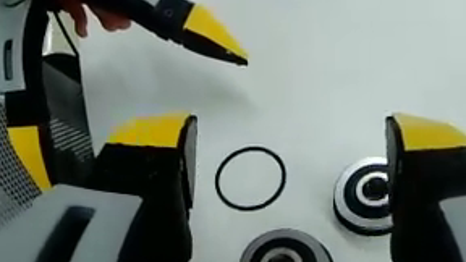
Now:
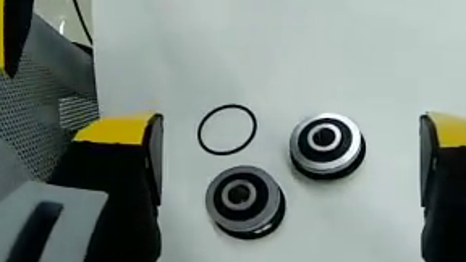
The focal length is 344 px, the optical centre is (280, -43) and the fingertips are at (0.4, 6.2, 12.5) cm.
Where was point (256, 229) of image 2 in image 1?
out of view
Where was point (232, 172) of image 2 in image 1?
[268, 237]
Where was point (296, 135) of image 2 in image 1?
[341, 186]
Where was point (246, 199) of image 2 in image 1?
out of view
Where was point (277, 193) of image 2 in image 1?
[325, 259]
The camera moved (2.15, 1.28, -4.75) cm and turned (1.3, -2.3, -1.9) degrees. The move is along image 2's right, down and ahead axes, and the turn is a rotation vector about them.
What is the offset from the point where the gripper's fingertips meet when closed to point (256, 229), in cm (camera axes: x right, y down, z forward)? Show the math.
In image 1: out of view, so can't triangulate
Depth ≈ 13.5 cm
Right of the camera ≈ -1.2 cm
Down from the camera ≈ 13.9 cm
Offset = (right, down, depth) - fingertips = (-1.2, 13.9, 13.5) - (0.4, 6.2, 12.5) = (-1.6, 7.7, 1.0) cm
Between the fingers? no
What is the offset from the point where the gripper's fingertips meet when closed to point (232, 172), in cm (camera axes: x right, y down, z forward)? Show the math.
In image 1: (268, 237)
Lens distortion: too large to triangulate
Depth ≈ 16.6 cm
Right of the camera ≈ -2.7 cm
Down from the camera ≈ 12.1 cm
Offset = (right, down, depth) - fingertips = (-2.7, 12.1, 16.6) - (0.4, 6.2, 12.5) = (-3.1, 5.9, 4.1) cm
Between the fingers? no
